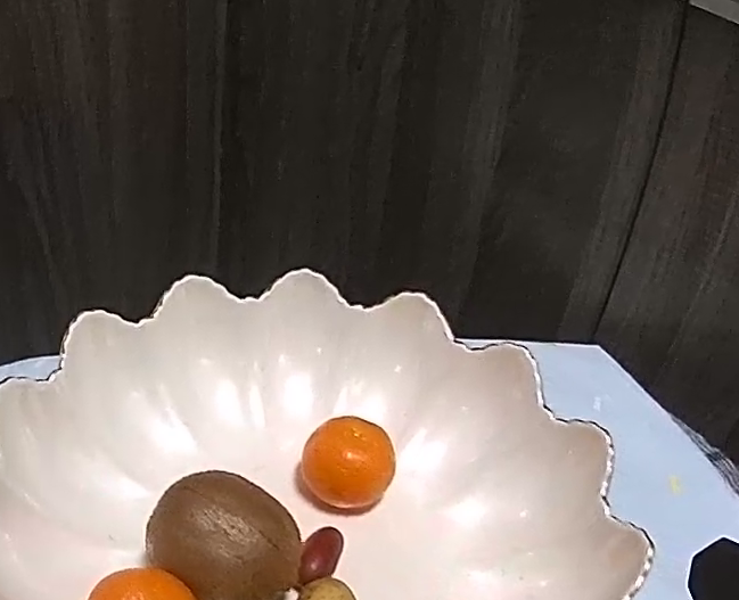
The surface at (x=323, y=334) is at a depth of 37.5 centimetres.
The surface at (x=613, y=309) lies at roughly 52.9 centimetres from the camera.
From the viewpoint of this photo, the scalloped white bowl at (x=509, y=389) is 35.3 centimetres away.
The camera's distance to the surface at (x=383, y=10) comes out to 52.7 centimetres.
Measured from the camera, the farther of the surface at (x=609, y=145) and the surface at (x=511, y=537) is the surface at (x=609, y=145).
